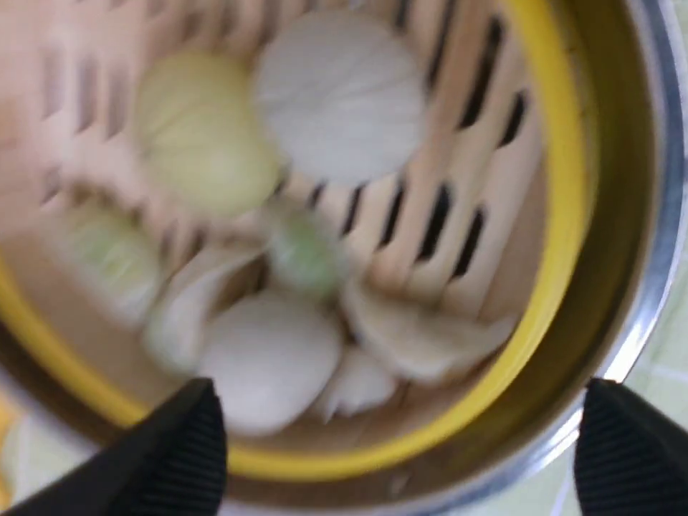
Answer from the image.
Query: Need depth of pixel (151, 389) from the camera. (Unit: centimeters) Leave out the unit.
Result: 26
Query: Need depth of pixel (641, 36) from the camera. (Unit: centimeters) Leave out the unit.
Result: 16
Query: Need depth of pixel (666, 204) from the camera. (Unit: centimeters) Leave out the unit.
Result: 18
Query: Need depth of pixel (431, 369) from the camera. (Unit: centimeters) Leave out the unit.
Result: 23
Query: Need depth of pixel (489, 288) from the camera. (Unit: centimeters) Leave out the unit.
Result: 23
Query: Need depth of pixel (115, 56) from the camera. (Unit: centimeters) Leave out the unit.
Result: 25
